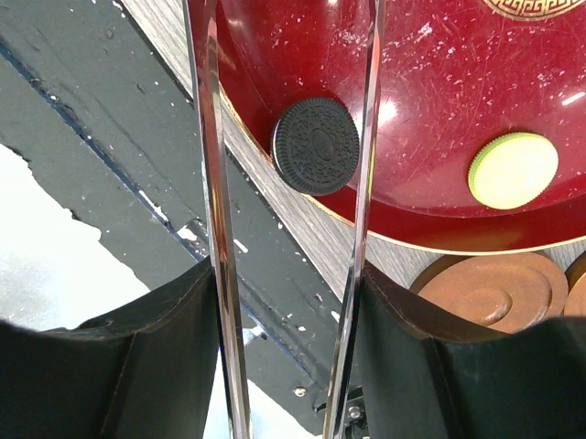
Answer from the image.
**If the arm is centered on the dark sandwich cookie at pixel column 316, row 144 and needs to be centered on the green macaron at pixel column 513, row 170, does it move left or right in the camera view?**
Right.

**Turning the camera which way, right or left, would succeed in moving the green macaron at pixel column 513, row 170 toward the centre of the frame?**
Right.

